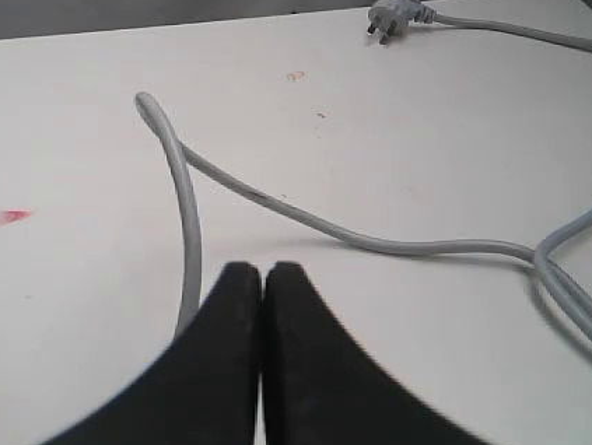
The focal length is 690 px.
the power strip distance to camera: not in view
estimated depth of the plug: 59.5cm
